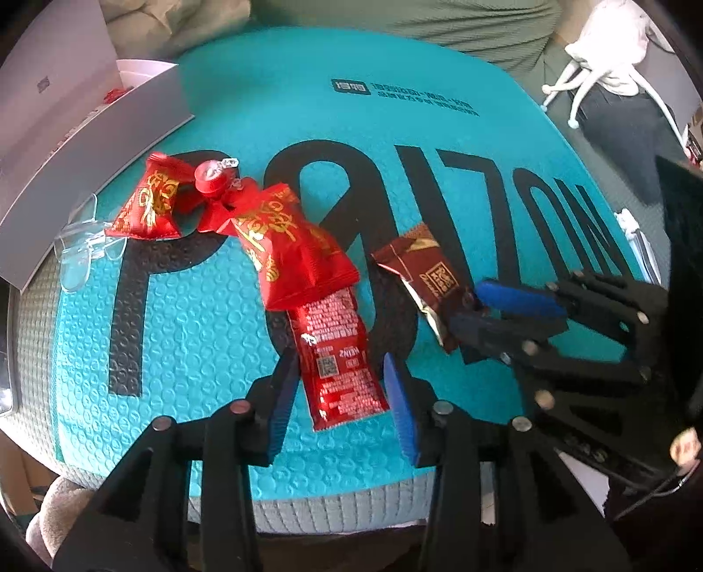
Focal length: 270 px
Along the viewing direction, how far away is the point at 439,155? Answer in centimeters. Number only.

19.4

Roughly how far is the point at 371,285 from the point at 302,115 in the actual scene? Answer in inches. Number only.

6.1

